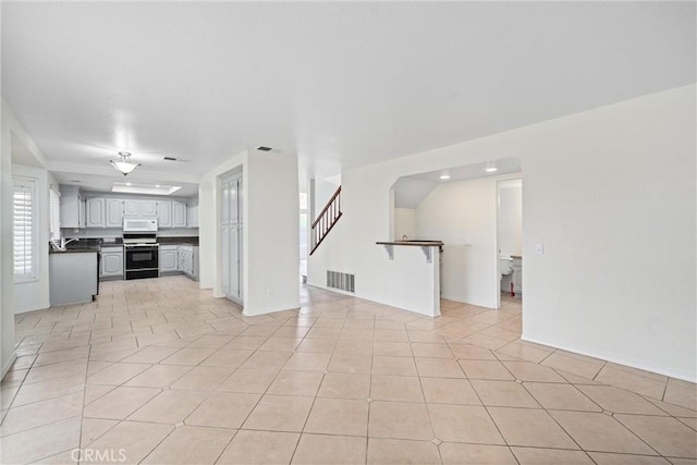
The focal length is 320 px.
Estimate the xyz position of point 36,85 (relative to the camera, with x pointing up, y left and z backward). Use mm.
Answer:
(1169, 2481, -2551)

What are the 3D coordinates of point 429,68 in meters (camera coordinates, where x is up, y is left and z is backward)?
(1.18, -0.58, -2.30)

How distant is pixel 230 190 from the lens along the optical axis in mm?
5426

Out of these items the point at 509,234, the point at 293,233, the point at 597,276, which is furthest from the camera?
the point at 509,234

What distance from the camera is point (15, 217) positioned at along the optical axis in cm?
467

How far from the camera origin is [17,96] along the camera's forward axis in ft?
9.03

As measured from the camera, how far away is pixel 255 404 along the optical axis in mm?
2332

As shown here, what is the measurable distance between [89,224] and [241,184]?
5.75 m

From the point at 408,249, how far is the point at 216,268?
3.60m

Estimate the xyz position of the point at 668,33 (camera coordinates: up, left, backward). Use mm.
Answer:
(1207, -1936, -1943)

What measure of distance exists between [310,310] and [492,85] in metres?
3.82

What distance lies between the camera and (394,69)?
7.59 feet

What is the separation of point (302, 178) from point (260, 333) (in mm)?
3752

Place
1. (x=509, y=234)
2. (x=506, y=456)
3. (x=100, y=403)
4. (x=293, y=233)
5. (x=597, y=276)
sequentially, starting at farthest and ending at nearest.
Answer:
(x=509, y=234) → (x=293, y=233) → (x=597, y=276) → (x=100, y=403) → (x=506, y=456)

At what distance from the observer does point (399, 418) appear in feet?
7.05

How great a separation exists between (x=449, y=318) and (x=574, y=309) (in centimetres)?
162

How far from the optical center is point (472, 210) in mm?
5398

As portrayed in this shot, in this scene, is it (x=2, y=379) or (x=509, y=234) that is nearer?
(x=2, y=379)

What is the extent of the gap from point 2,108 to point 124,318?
297 cm

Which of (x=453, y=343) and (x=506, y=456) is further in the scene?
(x=453, y=343)

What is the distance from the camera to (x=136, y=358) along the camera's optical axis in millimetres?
3156

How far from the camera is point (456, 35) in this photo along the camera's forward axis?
6.29 ft

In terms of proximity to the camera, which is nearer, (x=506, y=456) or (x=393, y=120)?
(x=506, y=456)
